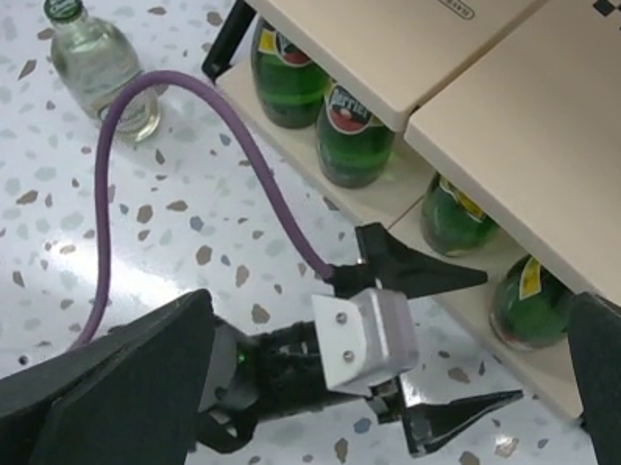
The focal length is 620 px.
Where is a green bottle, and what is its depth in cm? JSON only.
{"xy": [529, 314], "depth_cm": 44.7}
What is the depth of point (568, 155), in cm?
36.8
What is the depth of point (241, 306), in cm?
55.2
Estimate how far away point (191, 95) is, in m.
0.627
